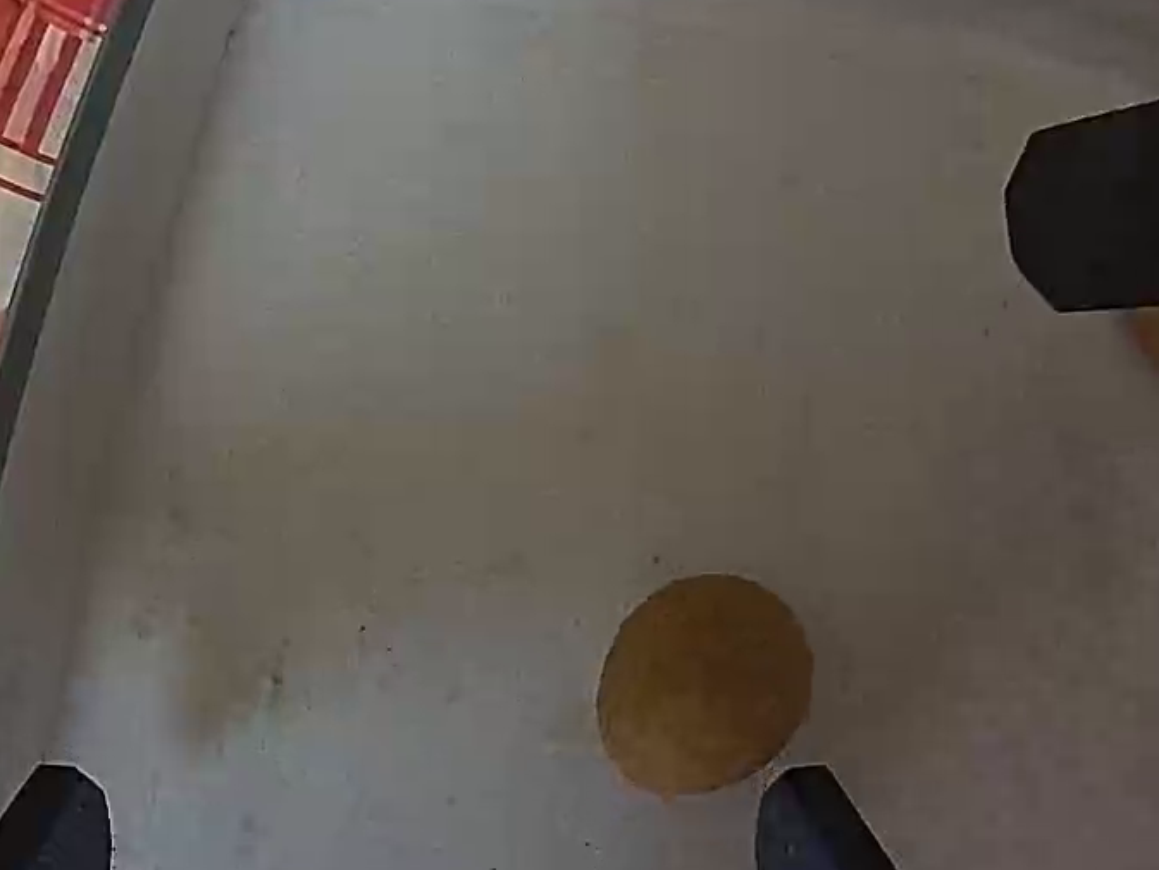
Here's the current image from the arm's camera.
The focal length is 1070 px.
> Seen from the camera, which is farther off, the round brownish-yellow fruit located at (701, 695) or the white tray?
white tray
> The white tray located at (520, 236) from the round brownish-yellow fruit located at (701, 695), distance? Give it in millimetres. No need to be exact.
73
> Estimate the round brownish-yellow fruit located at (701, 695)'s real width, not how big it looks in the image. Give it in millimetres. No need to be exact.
26
